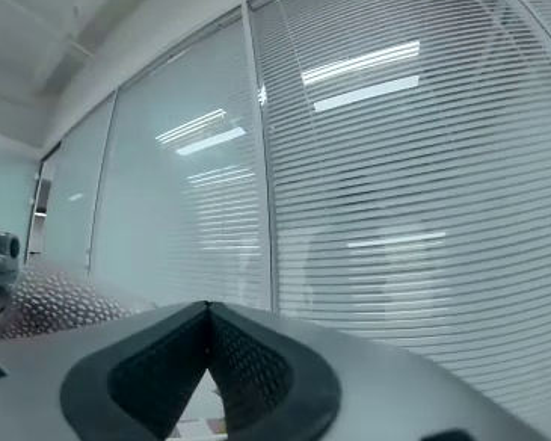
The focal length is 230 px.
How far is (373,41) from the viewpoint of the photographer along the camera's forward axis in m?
0.64

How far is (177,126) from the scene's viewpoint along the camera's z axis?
35.90 inches

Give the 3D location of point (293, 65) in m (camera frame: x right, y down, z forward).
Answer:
(0.091, -0.556, 0.739)

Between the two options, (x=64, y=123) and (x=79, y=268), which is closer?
(x=79, y=268)

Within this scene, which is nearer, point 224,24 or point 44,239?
point 224,24

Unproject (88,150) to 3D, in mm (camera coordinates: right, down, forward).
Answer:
(-1362, -507, 1263)

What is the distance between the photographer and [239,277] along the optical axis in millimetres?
699

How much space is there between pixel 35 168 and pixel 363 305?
3617 millimetres

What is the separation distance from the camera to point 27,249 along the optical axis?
173.2 centimetres

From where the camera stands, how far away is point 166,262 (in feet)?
2.67

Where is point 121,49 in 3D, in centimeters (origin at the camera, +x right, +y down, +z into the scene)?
(-126.8, -150.7, 135.2)

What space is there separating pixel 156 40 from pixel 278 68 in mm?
1111

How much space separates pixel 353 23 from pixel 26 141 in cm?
376.5

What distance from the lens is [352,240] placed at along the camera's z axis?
1.999 feet

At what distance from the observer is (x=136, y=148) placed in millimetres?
1010

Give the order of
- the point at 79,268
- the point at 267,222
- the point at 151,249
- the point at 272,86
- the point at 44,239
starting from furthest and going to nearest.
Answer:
the point at 44,239 > the point at 79,268 > the point at 151,249 > the point at 272,86 > the point at 267,222

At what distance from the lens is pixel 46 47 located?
129.4 cm

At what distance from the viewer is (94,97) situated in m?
1.38

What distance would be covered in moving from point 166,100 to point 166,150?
0.32m

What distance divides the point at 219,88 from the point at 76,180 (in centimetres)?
135.8

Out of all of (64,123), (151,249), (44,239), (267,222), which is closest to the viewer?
(267,222)

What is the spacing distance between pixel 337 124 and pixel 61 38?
296.0cm
